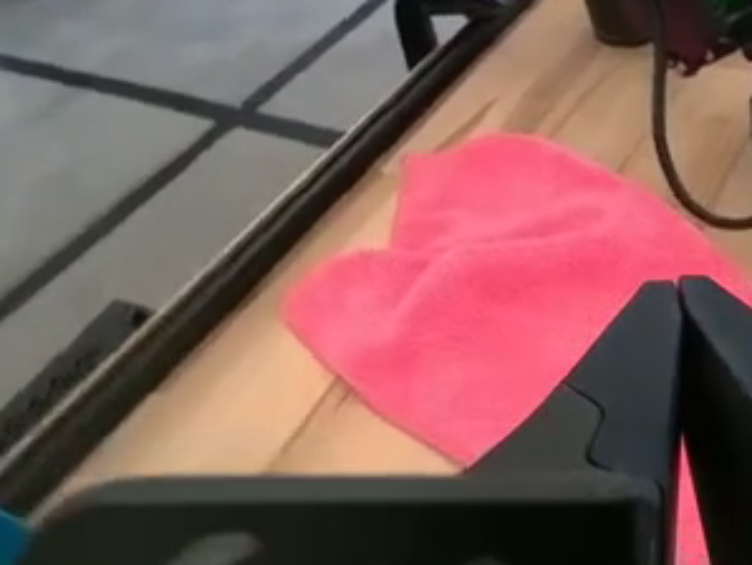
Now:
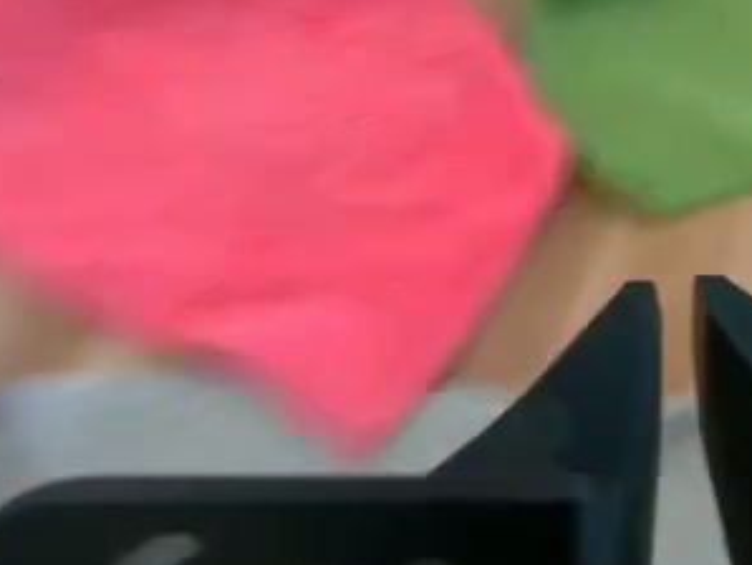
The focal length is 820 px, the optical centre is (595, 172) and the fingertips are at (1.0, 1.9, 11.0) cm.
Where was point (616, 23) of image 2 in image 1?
out of view
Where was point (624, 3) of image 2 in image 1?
out of view
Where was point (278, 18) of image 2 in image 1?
[611, 289]
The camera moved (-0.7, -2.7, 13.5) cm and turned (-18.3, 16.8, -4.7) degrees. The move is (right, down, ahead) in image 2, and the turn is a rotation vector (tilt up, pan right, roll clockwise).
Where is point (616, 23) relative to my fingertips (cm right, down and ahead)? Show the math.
Match in image 1: out of view, so can't triangulate
Estimated depth ≈ 34.2 cm
Right of the camera = (x - centre x) × depth / focal length = (616 - 595) × 34.2 / 820 = 0.9 cm
Down from the camera = (y - centre y) × depth / focal length = (23 - 172) × 34.2 / 820 = -6.2 cm
From the fingertips = (right, down, depth) - fingertips = (0.9, -6.2, 34.2) - (1.0, 1.9, 11.0) = (-0.1, -8.1, 23.2) cm
Between the fingers? no
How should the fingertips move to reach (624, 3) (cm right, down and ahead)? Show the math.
Match in image 1: out of view, so can't triangulate
Estimated depth ≈ 34.9 cm
Right of the camera = (x - centre x) × depth / focal length = (624 - 595) × 34.9 / 820 = 1.2 cm
Down from the camera = (y - centre y) × depth / focal length = (3 - 172) × 34.9 / 820 = -7.2 cm
From the fingertips = (right, down, depth) - fingertips = (1.2, -7.2, 34.9) - (1.0, 1.9, 11.0) = (0.2, -9.1, 23.9) cm
Between the fingers? no
